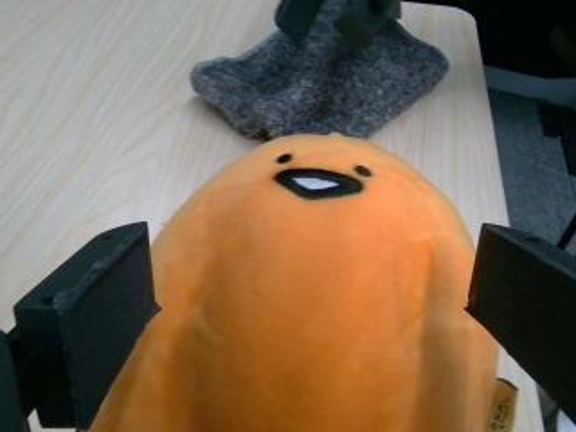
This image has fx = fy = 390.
(1) Give me the depth of the spot at pixel (562, 335).
Solution: About 2.8 inches.
(2) Find the distance between the spot at pixel (328, 272) and the camera.
Solution: About 4.0 inches.
(3) Can you tell me whether the spot at pixel (173, 278) or the spot at pixel (503, 222) is closer to the camera?
Solution: The spot at pixel (173, 278).
(4) What's the distance from my viewpoint to the spot at pixel (366, 123)?
Solution: About 10.8 inches.
(5) Tell me if the spot at pixel (229, 229) is beyond 2 inches from the camera. (Y/N)
Solution: Y.
(6) What's the distance from my viewpoint to the spot at pixel (139, 179)?
Solution: About 10.1 inches.
